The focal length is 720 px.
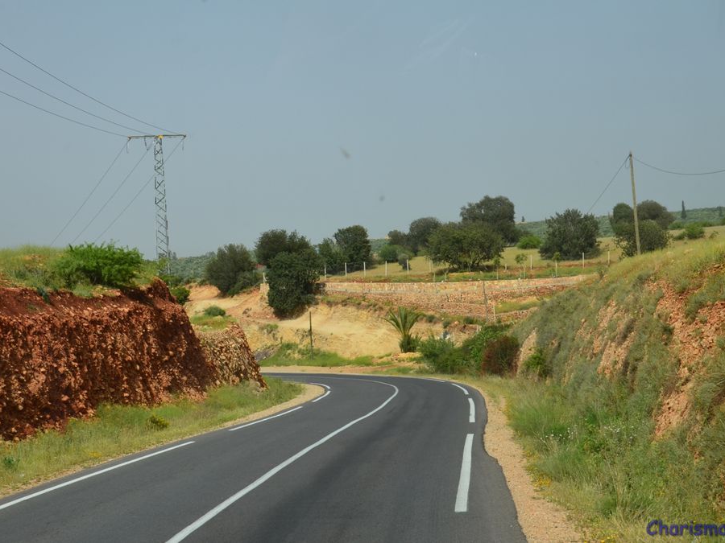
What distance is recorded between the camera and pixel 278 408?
84.6 feet

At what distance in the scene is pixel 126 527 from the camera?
794 centimetres

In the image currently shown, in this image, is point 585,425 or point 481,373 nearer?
point 585,425

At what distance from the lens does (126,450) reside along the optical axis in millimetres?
14332

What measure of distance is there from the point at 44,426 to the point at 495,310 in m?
55.5

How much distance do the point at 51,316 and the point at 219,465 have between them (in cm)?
787

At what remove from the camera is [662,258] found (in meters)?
17.1

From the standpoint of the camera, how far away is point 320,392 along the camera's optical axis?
35115mm

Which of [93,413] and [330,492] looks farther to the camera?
[93,413]

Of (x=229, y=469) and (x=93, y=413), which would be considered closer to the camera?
(x=229, y=469)

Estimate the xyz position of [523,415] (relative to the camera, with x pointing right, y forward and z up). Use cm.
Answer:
(340, 1535, -306)

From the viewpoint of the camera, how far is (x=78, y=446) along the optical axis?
1456cm

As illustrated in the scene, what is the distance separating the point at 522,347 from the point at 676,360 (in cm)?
2541

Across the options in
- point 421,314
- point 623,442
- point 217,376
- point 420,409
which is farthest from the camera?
point 421,314

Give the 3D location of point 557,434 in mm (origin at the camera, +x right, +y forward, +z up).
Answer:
(3529, 13161, -2969)

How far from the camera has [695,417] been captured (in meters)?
9.29

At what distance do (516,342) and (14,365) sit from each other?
2760 cm

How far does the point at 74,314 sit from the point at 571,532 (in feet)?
48.6

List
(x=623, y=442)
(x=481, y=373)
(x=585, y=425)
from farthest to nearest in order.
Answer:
(x=481, y=373)
(x=585, y=425)
(x=623, y=442)

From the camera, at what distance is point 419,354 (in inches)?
2487

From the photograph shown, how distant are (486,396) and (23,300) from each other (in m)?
17.6

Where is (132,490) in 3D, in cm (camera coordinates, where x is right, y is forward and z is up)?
(-321, 997, -306)

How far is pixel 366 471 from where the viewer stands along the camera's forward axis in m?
11.3
